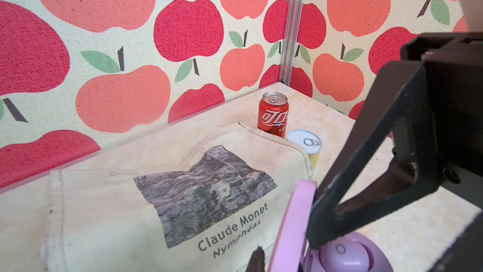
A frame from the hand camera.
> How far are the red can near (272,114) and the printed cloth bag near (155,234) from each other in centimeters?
29.0
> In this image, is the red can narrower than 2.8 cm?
no
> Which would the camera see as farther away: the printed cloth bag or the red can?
red can
